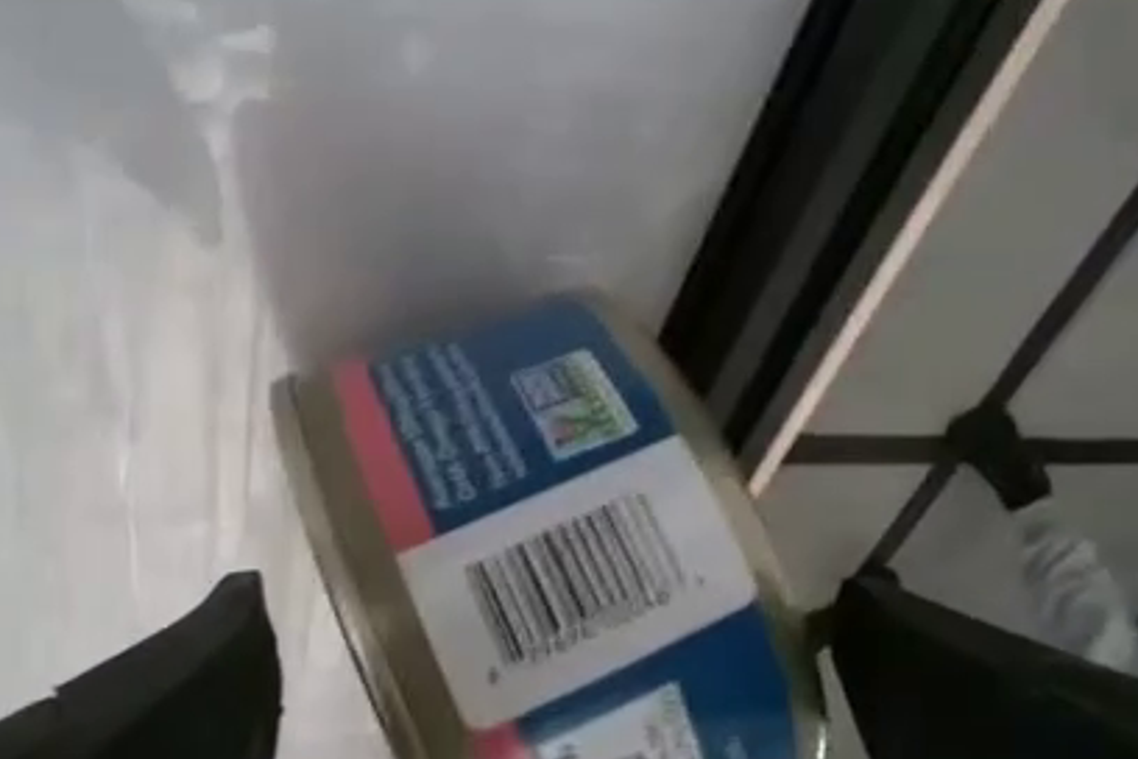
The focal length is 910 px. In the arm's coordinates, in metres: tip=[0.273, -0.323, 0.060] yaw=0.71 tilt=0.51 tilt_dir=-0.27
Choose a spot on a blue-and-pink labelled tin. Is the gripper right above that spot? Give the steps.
Blue-and-pink labelled tin: at (536, 615)
Spot straight below the gripper: (576, 618)
Error right in the image ≈ -0.008 m
Error up in the image ≈ 0.011 m
Image right, in the arm's axes = (cos(yaw), sin(yaw)) = (cos(0.71), sin(0.71)) = (0.758, 0.652)
Image up, in the arm's axes = (-sin(yaw), cos(yaw)) = (-0.652, 0.758)
Move = error right · image right + error up · image up = -0.008 · (0.758, 0.652) + 0.011 · (-0.652, 0.758) = (-0.013, 0.003) m
Goal = tip + move = (0.273, -0.323) + (-0.013, 0.003) = (0.260, -0.320) m
Length of the move = √((-0.013)² + 0.003²) = 0.013 m
Lined up (within 0.02 m)? 0.013 < 0.02, so yes
